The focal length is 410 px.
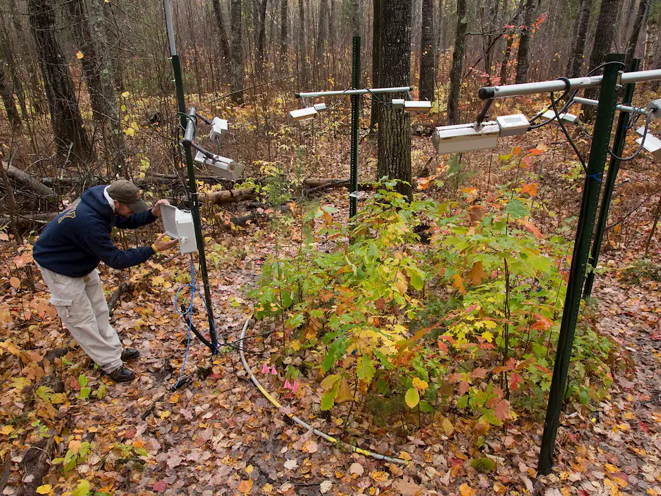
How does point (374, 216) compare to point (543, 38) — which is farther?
point (543, 38)

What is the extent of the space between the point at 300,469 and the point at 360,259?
177 centimetres

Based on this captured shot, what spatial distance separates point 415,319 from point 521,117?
2.29 metres

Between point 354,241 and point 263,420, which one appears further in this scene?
point 354,241

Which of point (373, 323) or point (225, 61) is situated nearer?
point (373, 323)

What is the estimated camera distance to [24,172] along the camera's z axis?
220 inches

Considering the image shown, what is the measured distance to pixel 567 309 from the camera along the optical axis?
2.50 metres

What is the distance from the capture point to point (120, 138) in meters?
6.57

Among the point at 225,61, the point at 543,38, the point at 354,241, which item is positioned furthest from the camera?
the point at 543,38

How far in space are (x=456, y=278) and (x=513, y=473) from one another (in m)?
1.49

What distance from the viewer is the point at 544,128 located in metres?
11.1

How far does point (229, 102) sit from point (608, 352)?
10705 mm

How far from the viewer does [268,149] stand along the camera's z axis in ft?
28.9

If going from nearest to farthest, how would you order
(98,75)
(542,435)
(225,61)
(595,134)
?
(595,134) < (542,435) < (98,75) < (225,61)

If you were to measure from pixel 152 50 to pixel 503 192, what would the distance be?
7148 mm

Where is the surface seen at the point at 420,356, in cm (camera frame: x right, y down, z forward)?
(71, 86, 321)

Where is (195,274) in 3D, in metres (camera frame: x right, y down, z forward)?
(-1.79, 0.35, 5.37)

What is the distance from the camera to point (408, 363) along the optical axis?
9.98ft

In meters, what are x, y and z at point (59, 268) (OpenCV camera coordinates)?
(-2.19, 0.17, 3.29)

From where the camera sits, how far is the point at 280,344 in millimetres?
4213

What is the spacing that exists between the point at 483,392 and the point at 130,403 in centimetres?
290

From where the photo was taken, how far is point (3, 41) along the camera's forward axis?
6132 millimetres

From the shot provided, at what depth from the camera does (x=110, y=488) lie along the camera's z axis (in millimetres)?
2746
